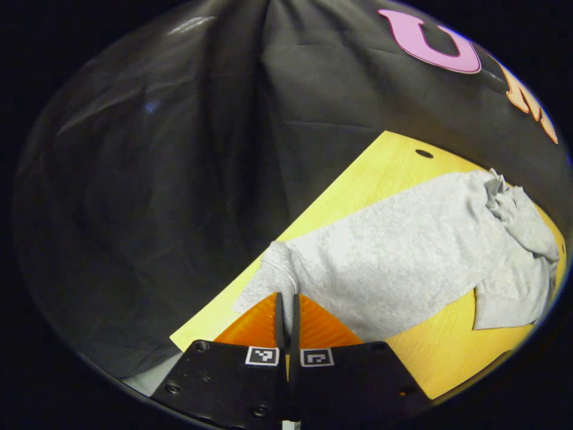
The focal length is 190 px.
Of the two, the spot at pixel [452, 229] and the spot at pixel [207, 126], which is closest to the camera? The spot at pixel [452, 229], I think.
please estimate depth for the spot at pixel [222, 192]
No need to be exact. Depth: 505 millimetres.
Can you tell me whether the spot at pixel [287, 123] or the spot at pixel [396, 289] is closer to the camera? Closer: the spot at pixel [396, 289]
Estimate depth: the spot at pixel [379, 243]. No need to be exact. It's roughly 199 millimetres from the lens.
In this photo, does the spot at pixel [207, 101] lie less than 700 millimetres from the point the shot was taken from? Yes.
How far apart, point to point, are the spot at pixel [379, 243] and the spot at pixel [207, 101]? No need to be exact. Approximately 447 millimetres.
